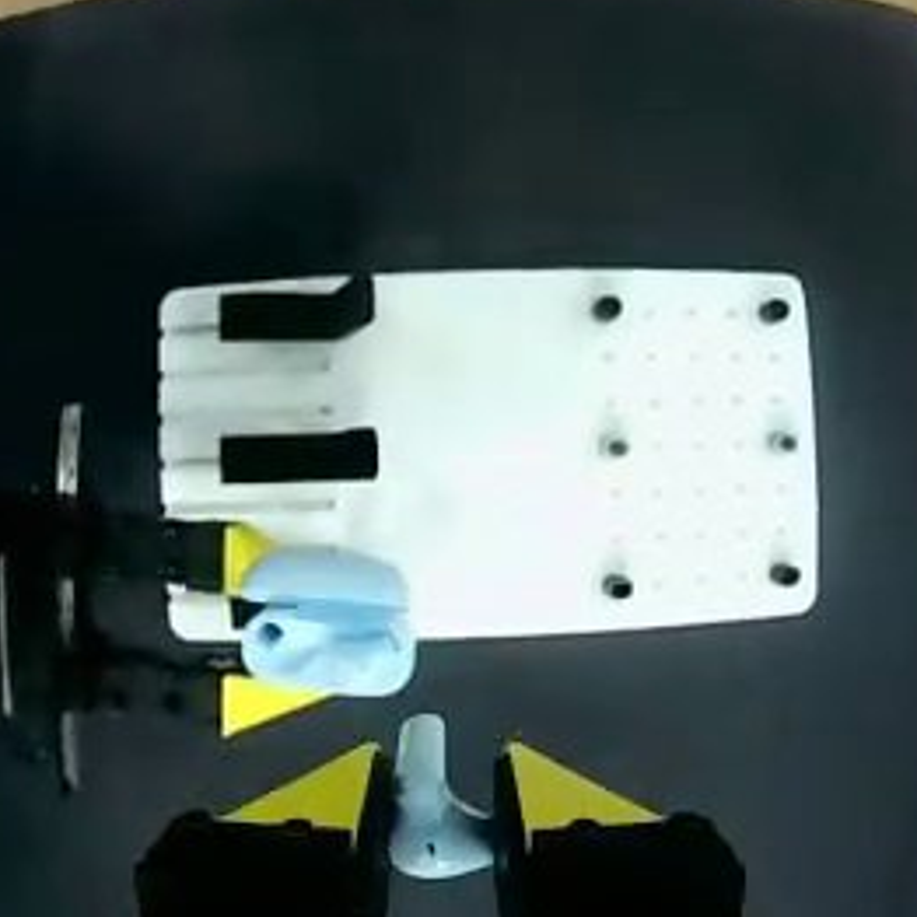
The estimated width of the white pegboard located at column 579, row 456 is 6 in.
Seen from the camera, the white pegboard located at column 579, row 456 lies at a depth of 12 in.
